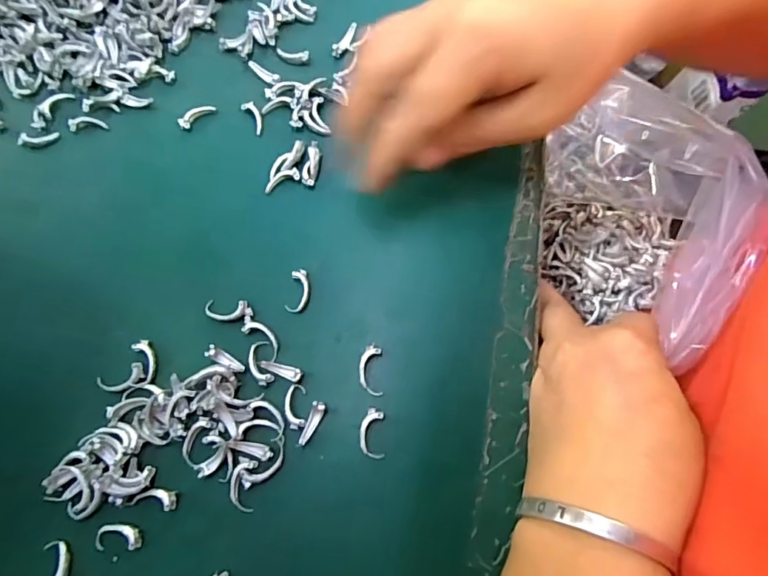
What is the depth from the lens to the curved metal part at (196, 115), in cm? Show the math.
Edge pixels: (180, 128), (214, 106)
Real size parallel to the image plane: about 2.2 cm
Size in pixels = sqrt((214 - 180)^2 + (128 - 106)^2) = 40 px
Focal length: about 510 px
Distance = focal length * real size / size in pixels = 510 * 2.2 / 40 = 28.1 cm
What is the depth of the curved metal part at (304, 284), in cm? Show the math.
Edge pixels: (303, 269), (294, 313)
Real size parallel to the image plane: about 2.2 cm
Size in pixels = sqrt((303 - 294)^2 + (313 - 269)^2) = 45 px
Distance = focal length * real size / size in pixels = 510 * 2.2 / 45 = 24.9 cm
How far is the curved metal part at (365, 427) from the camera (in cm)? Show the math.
Edge pixels: (373, 407), (373, 459)
Real size parallel to the image plane: about 2.3 cm
Size in pixels = 459 - 407 = 52 px
Distance = focal length * real size / size in pixels = 510 * 2.3 / 52 = 22.6 cm
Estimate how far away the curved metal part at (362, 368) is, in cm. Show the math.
Edge pixels: (370, 344), (371, 395)
Real size parallel to the image plane: about 2.4 cm
Size in pixels = sqrt((371 - 370)^2 + (395 - 344)^2) = 51 px
Distance = focal length * real size / size in pixels = 510 * 2.4 / 51 = 24.0 cm
